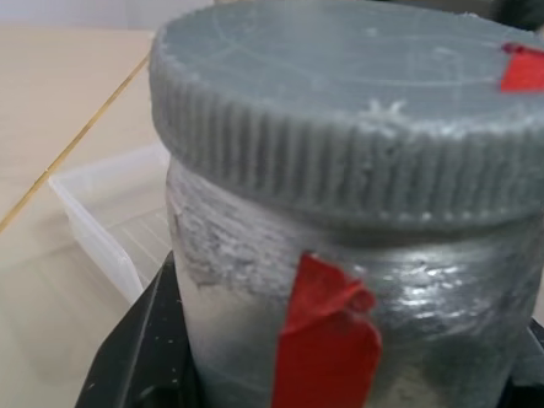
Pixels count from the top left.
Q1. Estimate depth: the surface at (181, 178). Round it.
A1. 6 centimeters.

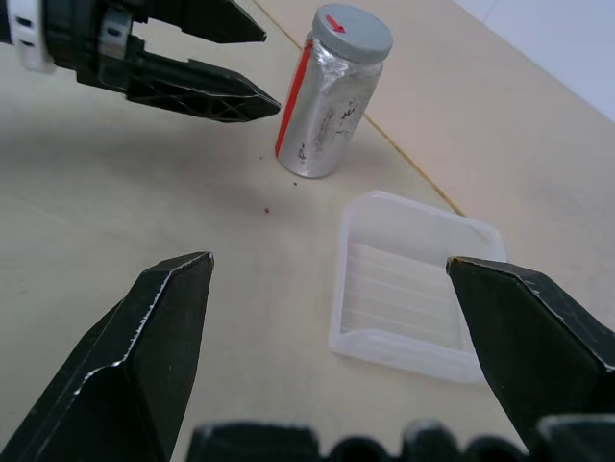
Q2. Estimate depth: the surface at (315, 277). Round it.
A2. 25 centimeters.

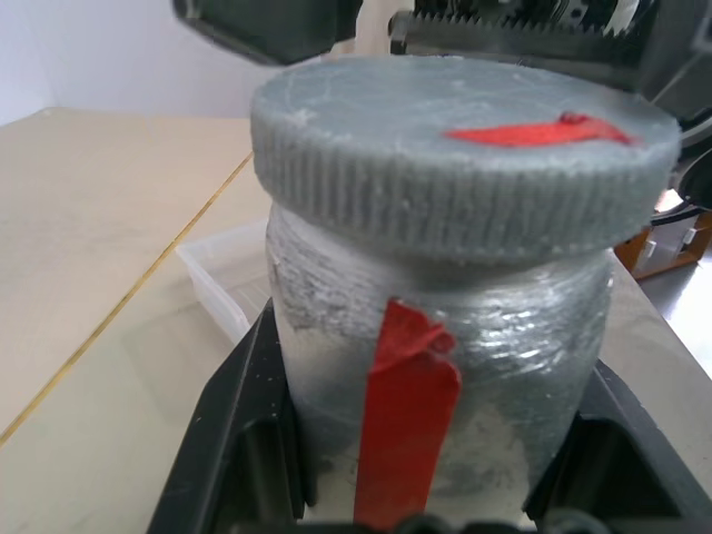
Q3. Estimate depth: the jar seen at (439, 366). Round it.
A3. 6 centimeters.

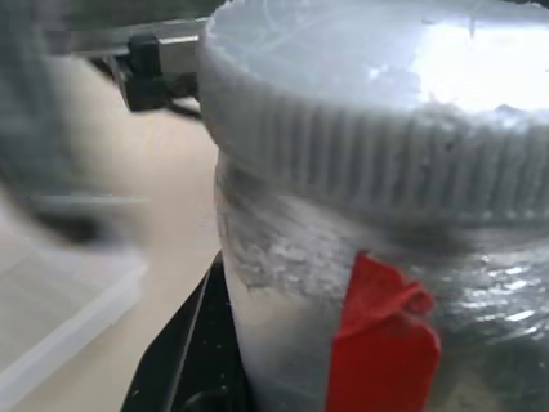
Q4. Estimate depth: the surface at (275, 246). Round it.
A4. 6 centimeters.

